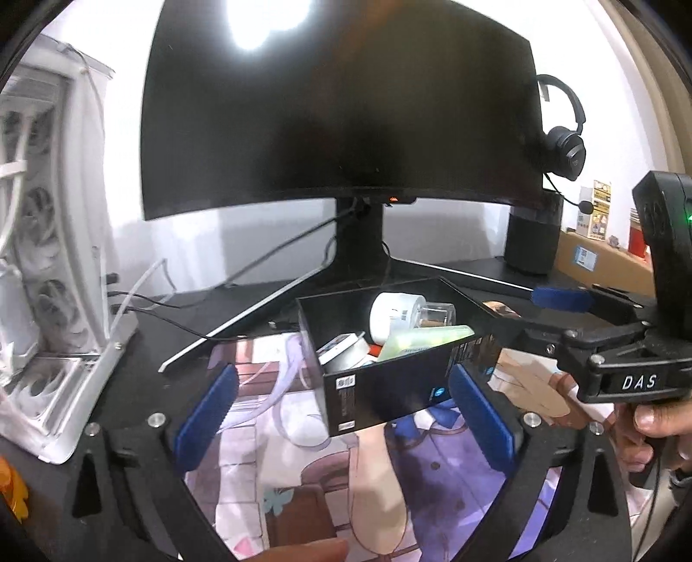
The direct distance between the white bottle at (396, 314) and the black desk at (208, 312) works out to 12.0 inches.
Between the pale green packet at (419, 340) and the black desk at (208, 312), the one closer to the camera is the pale green packet.
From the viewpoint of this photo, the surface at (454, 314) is 9.4 inches away.
